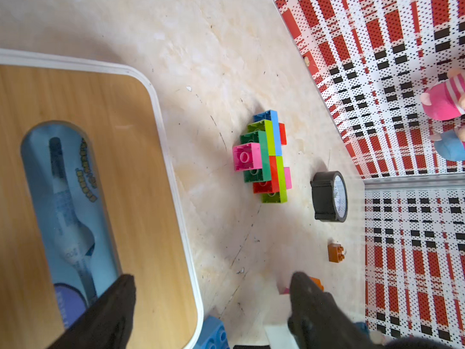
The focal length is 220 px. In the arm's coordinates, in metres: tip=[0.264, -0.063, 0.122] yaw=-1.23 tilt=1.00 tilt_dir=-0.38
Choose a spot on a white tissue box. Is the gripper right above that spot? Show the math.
White tissue box: pixel (283, 340)
Going straight down, the gripper lands at: (149, 265)
Offset right in the image ≈ 0.076 m
Offset up in the image ≈ -0.049 m
Image right, in the arm's axes = (cos(yaw), sin(yaw)) = (cos(-1.23), sin(-1.23)) = (0.334, -0.942)
Image up, in the arm's axes = (-sin(yaw), cos(yaw)) = (0.942, 0.334)
Move = offset right * image right + offset up * image up = 0.076 * (0.334, -0.942) + (-0.049) * (0.942, 0.334) = (-0.021, -0.088) m
Goal = tip + move = (0.264, -0.063) + (-0.021, -0.088) = (0.243, -0.151) m
Distance to move = sqrt((-0.021)^2 + (-0.088)^2) = 0.090 m
Lined up (within 0.02 m)? 0.090 >= 0.02, so no
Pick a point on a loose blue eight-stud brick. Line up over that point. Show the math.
Loose blue eight-stud brick: pixel (211, 338)
Going straight down, the gripper lands at: (149, 265)
Offset right in the image ≈ 0.098 m
Offset up in the image ≈ -0.083 m
Image right, in the arm's axes = (cos(yaw), sin(yaw)) = (cos(-1.23), sin(-1.23)) = (0.334, -0.942)
Image up, in the arm's axes = (-sin(yaw), cos(yaw)) = (0.942, 0.334)
Move = offset right * image right + offset up * image up = 0.098 * (0.334, -0.942) + (-0.083) * (0.942, 0.334) = (-0.045, -0.120) m
Goal = tip + move = (0.264, -0.063) + (-0.045, -0.120) = (0.219, -0.183) m
Distance to move = sqrt((-0.045)^2 + (-0.120)^2) = 0.128 m
Already lined up (within 0.02 m)? 0.128 >= 0.02, so no
